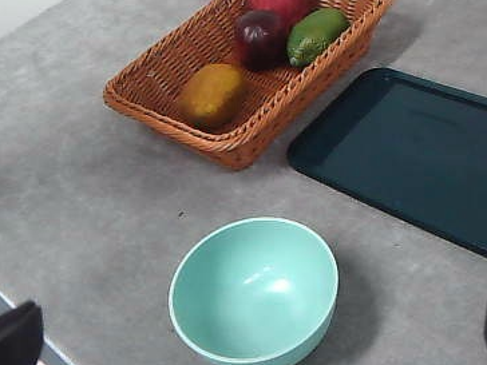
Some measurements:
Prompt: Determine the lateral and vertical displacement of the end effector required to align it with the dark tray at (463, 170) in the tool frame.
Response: 17.2 cm right and 11.3 cm down

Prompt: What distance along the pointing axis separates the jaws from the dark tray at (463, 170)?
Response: approximately 38.2 cm

